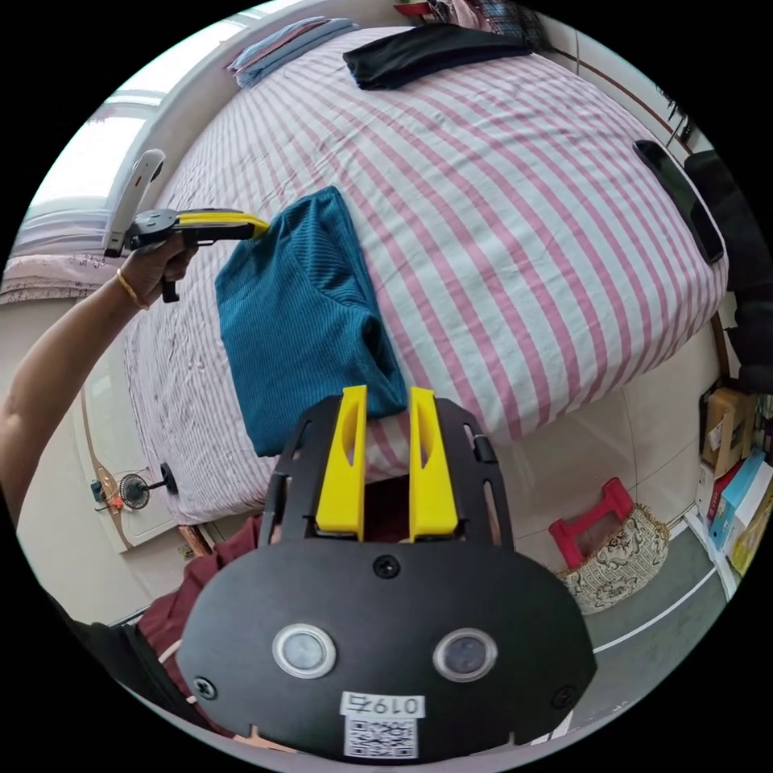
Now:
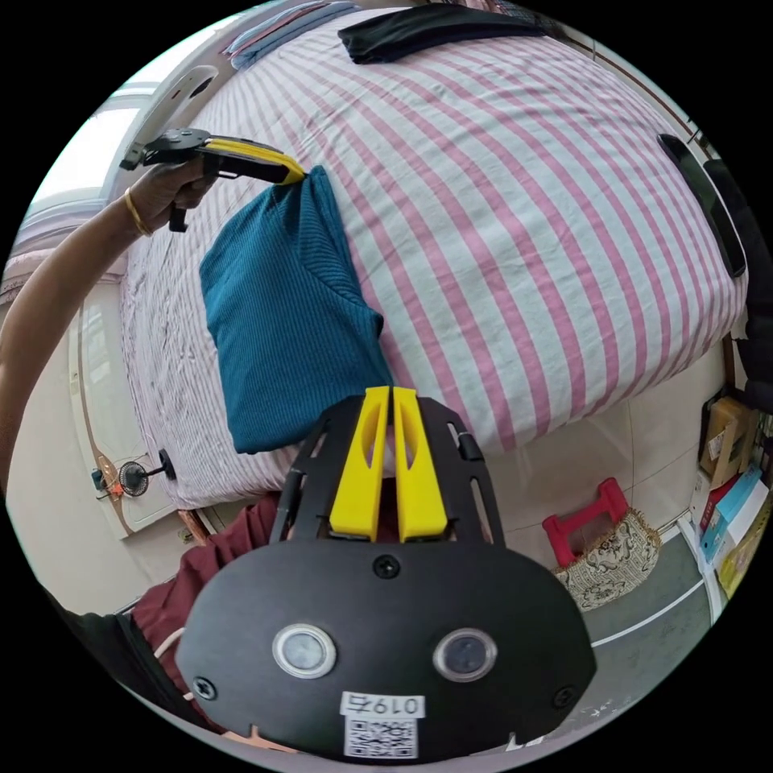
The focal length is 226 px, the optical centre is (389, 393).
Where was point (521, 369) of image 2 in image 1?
[521, 358]
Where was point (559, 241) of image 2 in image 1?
[546, 248]
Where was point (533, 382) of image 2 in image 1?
[533, 369]
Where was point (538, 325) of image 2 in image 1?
[533, 320]
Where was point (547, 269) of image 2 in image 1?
[537, 273]
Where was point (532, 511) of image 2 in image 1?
[538, 518]
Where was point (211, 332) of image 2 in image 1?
[224, 342]
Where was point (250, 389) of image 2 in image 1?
[270, 390]
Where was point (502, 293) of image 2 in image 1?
[501, 295]
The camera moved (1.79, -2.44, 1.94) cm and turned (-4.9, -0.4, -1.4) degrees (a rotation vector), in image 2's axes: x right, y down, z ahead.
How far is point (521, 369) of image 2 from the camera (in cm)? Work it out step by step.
Same point in image 1: (521, 358)
Lens distortion: too large to triangulate
Estimated depth ≈ 15.3 cm
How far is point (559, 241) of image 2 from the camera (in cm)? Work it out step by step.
Same point in image 1: (546, 248)
Lens distortion: too large to triangulate
Estimated depth ≈ 11.5 cm
